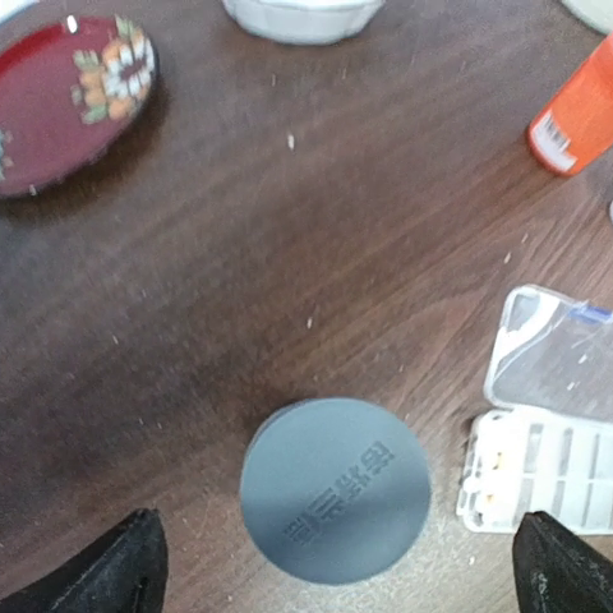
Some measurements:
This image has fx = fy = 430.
remaining TCP advance to the grey cap at (335, 479)? Use a full sentence.
Answer:
The fingertips would draw even with the grey cap at (335, 479) after a forward move of 1.6 centimetres.
Tell me the horizontal and vertical moves to align the end effector with the red flowered plate at (42, 111). Use a full sentence.
Answer:
Aiming the tool tip at the red flowered plate at (42, 111) without moving forward requires 19.9 centimetres left and 12.3 centimetres up.
Please report the left/right offset of the grey cap at (335, 479) from the gripper. Use a full sentence.
Answer:
Laterally, the grey cap at (335, 479) lies away from the gripper tips by 0.2 centimetres left.
